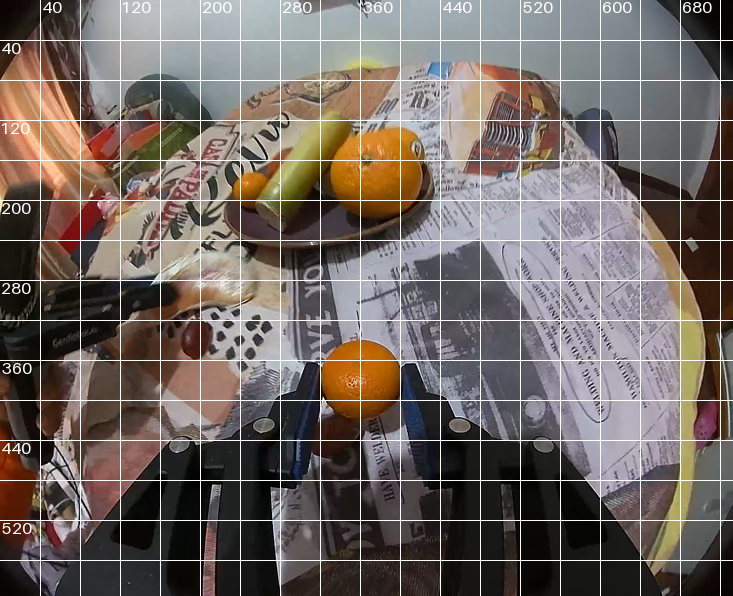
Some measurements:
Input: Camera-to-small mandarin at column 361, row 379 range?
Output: around 104 millimetres
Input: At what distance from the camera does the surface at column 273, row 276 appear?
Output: around 208 millimetres
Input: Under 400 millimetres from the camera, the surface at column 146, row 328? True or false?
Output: true
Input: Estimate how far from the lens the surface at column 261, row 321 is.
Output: around 182 millimetres
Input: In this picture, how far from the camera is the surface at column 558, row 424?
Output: around 109 millimetres
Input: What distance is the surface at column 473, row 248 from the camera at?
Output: around 184 millimetres
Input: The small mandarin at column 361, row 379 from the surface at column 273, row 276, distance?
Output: around 133 millimetres
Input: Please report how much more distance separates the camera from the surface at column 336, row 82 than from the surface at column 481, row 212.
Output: around 239 millimetres
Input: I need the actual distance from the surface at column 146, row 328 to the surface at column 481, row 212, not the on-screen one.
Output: around 300 millimetres
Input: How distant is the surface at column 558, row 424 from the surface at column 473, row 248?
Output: around 127 millimetres
